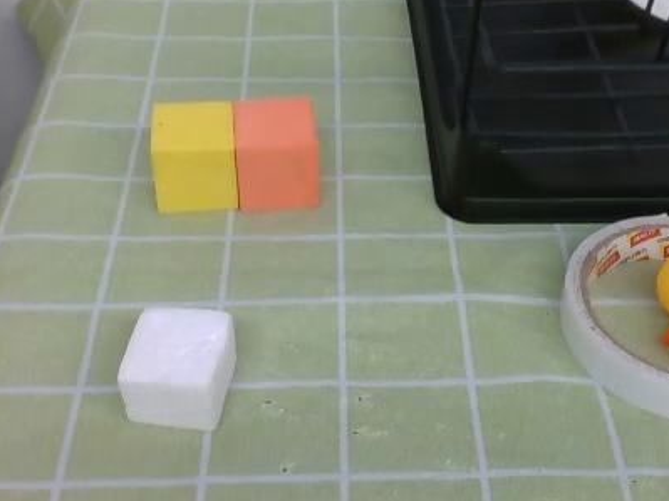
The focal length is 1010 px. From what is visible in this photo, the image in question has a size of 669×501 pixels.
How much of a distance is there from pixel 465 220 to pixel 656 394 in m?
0.125

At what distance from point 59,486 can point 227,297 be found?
105 mm

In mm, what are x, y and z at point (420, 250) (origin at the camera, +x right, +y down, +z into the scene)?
(38, 0, 452)

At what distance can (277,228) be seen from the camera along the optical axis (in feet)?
1.519

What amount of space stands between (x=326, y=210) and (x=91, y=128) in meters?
0.135

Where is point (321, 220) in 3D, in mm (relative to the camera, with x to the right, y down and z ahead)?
(-6, -14, 467)

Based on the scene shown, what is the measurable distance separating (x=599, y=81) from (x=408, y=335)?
187mm

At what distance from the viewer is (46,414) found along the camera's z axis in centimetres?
38.4

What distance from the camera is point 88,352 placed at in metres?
0.407

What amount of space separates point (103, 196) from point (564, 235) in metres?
0.214

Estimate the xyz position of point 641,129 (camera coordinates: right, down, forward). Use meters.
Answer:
(0.146, -0.058, 0.477)

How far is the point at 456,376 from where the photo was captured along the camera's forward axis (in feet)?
1.309

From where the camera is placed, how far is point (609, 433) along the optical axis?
37.9 cm

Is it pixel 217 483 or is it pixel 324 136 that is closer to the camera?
pixel 217 483

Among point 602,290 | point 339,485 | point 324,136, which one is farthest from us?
point 324,136

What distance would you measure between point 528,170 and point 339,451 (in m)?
0.160

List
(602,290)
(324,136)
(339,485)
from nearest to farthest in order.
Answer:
(339,485)
(602,290)
(324,136)

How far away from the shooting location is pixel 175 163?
1.482ft

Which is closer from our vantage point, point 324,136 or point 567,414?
point 567,414

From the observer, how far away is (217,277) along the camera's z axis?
0.439 meters

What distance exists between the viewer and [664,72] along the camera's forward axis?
0.521m

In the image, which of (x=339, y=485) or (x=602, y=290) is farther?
(x=602, y=290)

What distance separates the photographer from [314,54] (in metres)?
0.575
